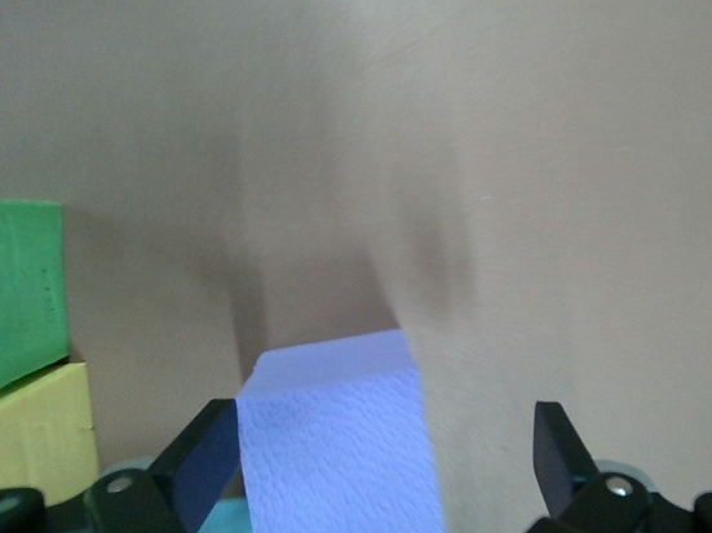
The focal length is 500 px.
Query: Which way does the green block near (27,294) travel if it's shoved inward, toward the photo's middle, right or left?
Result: Right.
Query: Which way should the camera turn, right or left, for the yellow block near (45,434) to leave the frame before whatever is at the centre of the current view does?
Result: Right.
